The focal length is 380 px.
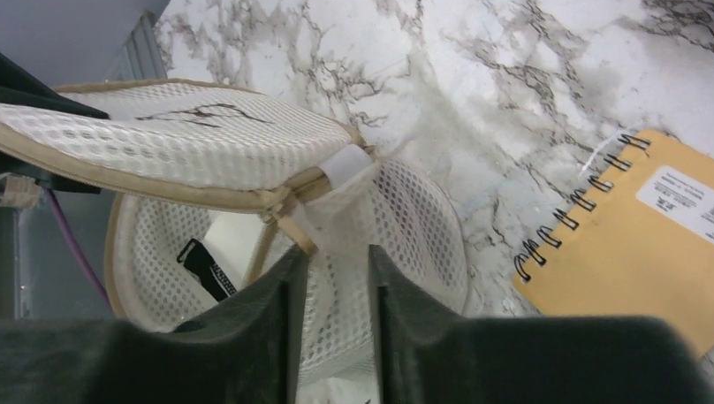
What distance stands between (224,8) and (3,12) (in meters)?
0.328

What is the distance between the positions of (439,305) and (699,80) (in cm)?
20.1

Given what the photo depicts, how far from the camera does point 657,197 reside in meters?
0.181

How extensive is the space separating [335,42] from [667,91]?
244mm

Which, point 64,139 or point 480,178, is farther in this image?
point 480,178

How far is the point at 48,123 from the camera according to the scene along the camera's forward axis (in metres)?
0.119

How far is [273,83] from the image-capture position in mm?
380

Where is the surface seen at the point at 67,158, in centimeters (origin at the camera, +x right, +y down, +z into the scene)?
(-8.9, -1.3, 11.6)

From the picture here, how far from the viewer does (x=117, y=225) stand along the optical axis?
23.7cm

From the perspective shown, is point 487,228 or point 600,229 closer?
point 600,229

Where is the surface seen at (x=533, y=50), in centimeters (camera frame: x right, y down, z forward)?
(11.0, -9.4, 23.7)

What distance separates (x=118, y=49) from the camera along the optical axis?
62.3 centimetres

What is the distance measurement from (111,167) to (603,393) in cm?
13.2

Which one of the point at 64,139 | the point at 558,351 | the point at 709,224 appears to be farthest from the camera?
the point at 709,224

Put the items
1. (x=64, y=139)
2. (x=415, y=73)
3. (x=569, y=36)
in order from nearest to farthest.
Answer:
(x=64, y=139)
(x=569, y=36)
(x=415, y=73)

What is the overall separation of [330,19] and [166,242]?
238 millimetres

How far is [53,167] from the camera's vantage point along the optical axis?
117 millimetres

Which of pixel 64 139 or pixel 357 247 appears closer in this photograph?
pixel 64 139

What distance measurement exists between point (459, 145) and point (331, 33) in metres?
0.170

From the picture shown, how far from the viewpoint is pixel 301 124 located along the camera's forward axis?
18.1 cm

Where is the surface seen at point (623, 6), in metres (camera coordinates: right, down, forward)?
(0.149, -0.109, 0.213)

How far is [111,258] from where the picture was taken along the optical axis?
0.229m

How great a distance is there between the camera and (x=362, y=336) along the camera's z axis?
18.1cm
